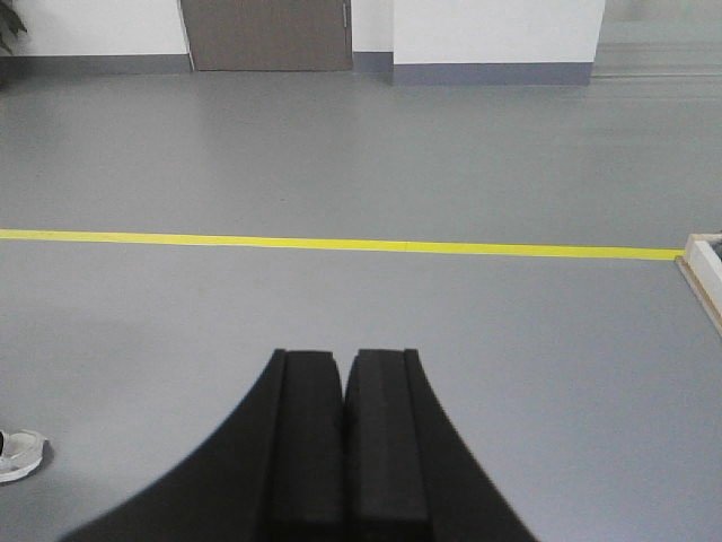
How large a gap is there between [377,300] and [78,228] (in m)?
1.056

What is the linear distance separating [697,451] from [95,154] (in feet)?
7.450

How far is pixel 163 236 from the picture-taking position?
5.838 feet

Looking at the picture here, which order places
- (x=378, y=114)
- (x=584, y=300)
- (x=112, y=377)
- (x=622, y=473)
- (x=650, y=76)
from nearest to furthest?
(x=622, y=473) → (x=112, y=377) → (x=584, y=300) → (x=378, y=114) → (x=650, y=76)

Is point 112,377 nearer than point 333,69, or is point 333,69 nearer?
point 112,377

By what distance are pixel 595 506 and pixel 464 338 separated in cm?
45.2

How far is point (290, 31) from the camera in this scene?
2.990 meters

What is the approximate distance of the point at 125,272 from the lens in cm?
162.8

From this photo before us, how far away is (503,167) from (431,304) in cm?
81.7

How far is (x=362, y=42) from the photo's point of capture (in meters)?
2.945

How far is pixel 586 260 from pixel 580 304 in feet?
0.648

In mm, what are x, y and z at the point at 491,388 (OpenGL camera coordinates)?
(309, -310, -1208)

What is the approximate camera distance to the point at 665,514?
3.174ft

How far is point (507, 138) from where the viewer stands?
7.356 feet

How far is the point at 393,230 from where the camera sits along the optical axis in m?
1.735

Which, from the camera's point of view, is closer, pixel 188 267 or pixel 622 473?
pixel 622 473

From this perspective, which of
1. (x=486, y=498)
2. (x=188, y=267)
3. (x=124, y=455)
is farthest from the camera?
(x=188, y=267)

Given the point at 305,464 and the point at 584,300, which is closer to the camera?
the point at 305,464

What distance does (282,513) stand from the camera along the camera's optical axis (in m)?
0.090

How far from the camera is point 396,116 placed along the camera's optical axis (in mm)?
2485

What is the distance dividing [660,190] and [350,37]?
175.2 cm

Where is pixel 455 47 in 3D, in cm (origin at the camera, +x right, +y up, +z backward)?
(51.1, 94.2, -267.5)

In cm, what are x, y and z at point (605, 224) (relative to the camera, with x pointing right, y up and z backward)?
(78.0, 6.4, -170.3)
